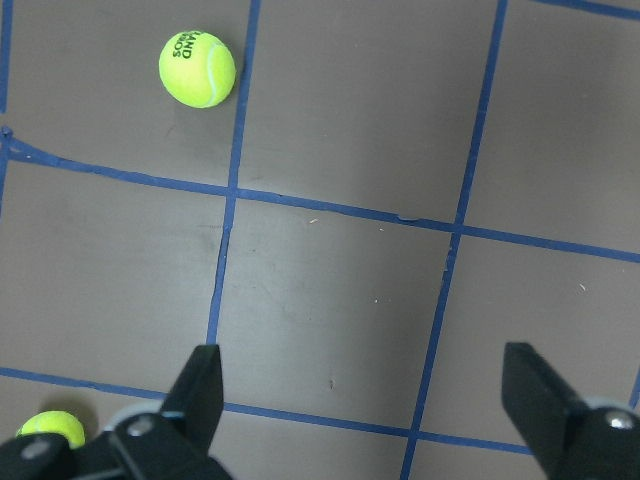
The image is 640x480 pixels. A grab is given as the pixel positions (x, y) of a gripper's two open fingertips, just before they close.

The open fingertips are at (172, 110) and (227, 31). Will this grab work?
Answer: Yes

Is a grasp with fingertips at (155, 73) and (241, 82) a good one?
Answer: Yes

